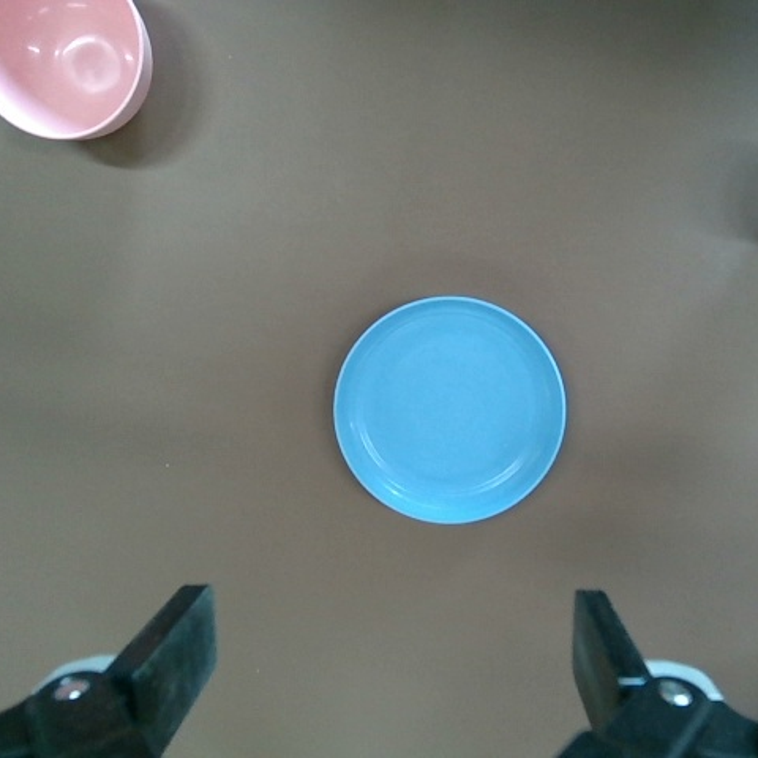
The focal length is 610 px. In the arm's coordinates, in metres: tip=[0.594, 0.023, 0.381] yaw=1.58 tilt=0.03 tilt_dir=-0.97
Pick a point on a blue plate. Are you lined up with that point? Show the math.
Blue plate: at (452, 394)
Going straight down, the gripper lands at: (435, 391)
Error right in the picture ≈ 0.016 m
Error up in the picture ≈ -0.003 m
Picture right, in the arm's axes = (cos(yaw), sin(yaw)) = (cos(1.58), sin(1.58)) = (-0.009, 1.000)
Picture up, in the arm's axes = (-sin(yaw), cos(yaw)) = (-1.000, -0.009)
Move = error right × picture right + error up × picture up = 0.016 × (-0.009, 1.000) + (-0.003) × (-1.000, -0.009) = (0.003, 0.016) m
Target = tip + move = (0.594, 0.023) + (0.003, 0.016) = (0.597, 0.039) m
Distance to move = √(0.003² + 0.016²) = 0.016 m
Lined up (within 0.02 m)? 0.016 < 0.02, so yes
